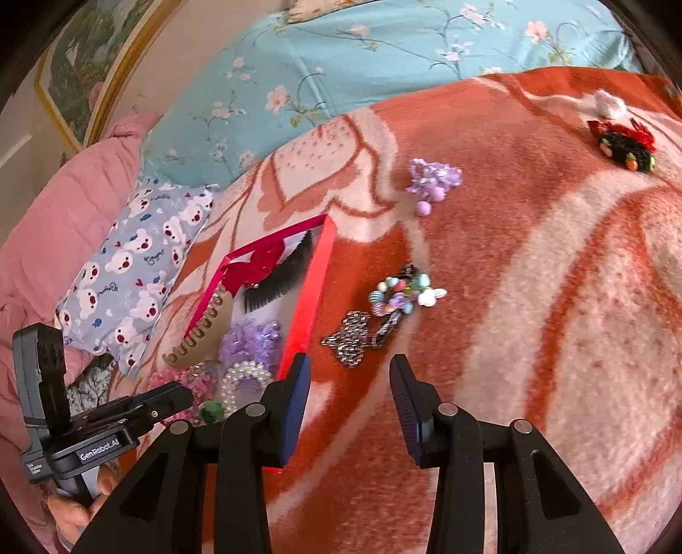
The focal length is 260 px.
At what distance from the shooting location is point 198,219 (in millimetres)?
625

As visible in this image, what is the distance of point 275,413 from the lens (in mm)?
78

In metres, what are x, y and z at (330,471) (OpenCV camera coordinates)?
(-0.011, 0.125, 0.152)

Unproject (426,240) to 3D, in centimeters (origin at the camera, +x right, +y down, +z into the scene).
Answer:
(8.0, -5.1, 25.3)

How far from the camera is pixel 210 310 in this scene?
0.282m

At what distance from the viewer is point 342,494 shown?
12.9cm

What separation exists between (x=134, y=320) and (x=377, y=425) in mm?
573

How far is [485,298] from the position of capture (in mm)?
168

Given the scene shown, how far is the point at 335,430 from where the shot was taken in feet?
0.588

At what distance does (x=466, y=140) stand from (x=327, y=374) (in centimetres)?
33.8

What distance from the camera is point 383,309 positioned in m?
0.222

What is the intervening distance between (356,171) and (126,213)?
24.27 inches

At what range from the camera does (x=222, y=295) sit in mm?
291

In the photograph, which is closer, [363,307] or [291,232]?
[363,307]

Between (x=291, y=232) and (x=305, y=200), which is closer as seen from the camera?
(x=291, y=232)

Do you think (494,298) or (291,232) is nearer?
(494,298)

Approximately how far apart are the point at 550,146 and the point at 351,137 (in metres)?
0.345
